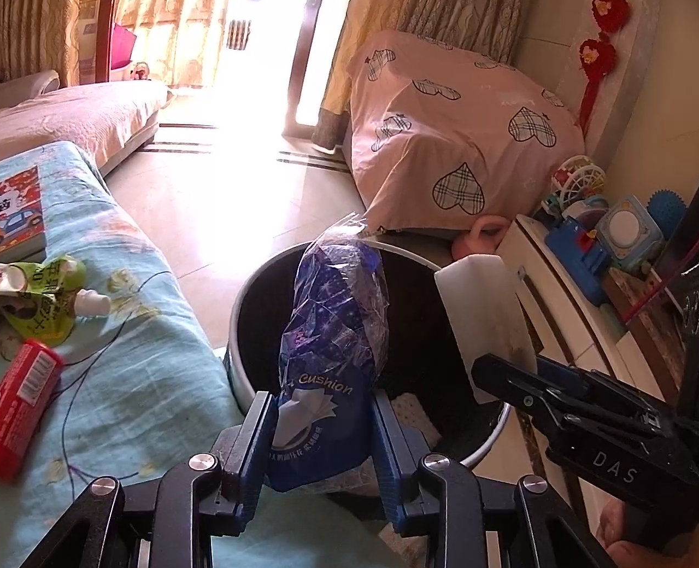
In camera coordinates, the white cabinet seen at (x=563, y=305) has a depth of 846mm.
The green pouch seen at (x=28, y=294) lies at a distance from the round black trash bin seen at (x=246, y=387) of about 178mm.
The distance separating the blue plastic tissue wrapper seen at (x=334, y=349) and the blue floral table cloth seen at (x=126, y=393) is roughly 136mm.
